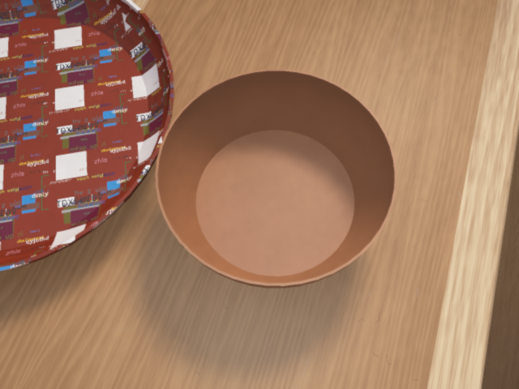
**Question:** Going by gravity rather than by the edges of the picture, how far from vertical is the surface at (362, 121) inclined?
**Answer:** 12 degrees

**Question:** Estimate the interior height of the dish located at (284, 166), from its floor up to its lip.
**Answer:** 5 centimetres

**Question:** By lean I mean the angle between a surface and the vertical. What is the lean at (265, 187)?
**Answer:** 90 degrees

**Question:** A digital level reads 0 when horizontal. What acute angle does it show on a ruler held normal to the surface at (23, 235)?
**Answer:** 90 degrees

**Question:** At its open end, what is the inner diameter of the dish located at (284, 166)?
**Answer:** 14 centimetres

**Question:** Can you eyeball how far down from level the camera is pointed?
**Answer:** 67 degrees

